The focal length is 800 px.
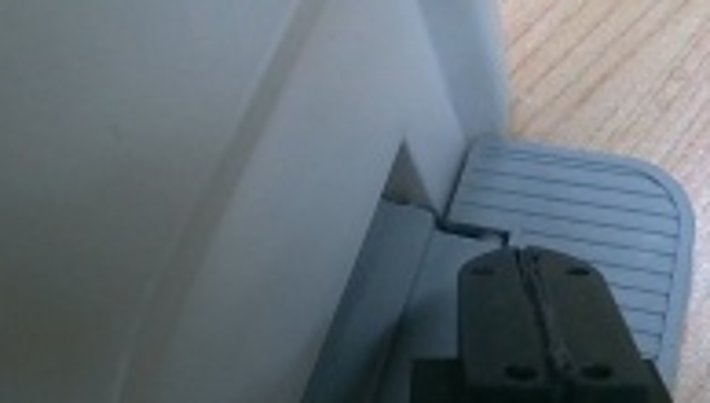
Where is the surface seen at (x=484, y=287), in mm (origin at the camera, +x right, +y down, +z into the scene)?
(15, 10, 92)

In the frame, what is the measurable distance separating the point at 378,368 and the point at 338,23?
0.131ft

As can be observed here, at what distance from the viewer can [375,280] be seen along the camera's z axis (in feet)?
0.32

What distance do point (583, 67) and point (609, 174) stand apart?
2.6 cm

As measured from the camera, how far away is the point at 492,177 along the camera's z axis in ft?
0.43

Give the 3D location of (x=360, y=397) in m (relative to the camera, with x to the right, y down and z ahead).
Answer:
(0.001, 0.023, 0.093)

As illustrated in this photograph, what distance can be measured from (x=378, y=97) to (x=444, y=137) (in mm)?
27

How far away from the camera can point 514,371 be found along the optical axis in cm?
7.7

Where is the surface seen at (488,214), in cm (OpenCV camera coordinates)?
(2.2, 0.2, 12.7)

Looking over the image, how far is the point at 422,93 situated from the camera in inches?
4.46

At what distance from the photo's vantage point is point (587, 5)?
149 millimetres

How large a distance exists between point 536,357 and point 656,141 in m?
0.07

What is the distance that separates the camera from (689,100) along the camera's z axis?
132mm

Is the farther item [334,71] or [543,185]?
[543,185]

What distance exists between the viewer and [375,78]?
98 mm

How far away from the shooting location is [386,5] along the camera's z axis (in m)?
0.10

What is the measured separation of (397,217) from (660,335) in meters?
0.04

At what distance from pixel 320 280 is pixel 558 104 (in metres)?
0.06

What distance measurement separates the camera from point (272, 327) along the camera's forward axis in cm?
8.9

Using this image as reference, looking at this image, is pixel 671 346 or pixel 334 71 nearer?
pixel 334 71
